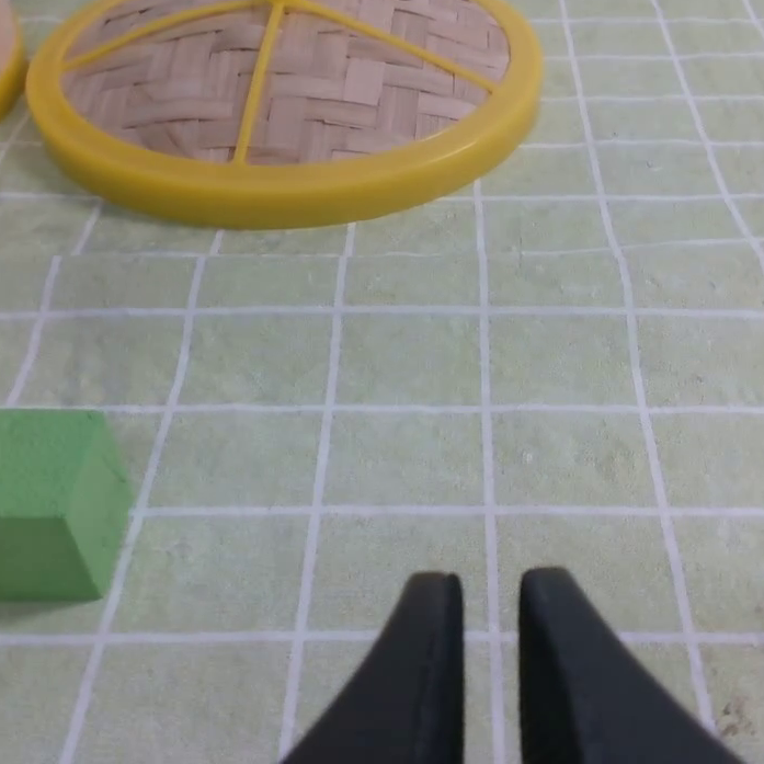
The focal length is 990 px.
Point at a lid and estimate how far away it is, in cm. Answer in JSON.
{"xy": [285, 83], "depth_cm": 38.7}
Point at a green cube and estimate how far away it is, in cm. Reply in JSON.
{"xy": [24, 504], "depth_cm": 22.8}
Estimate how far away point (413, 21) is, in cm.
42.7
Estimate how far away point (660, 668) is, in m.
0.237
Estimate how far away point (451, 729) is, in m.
0.093
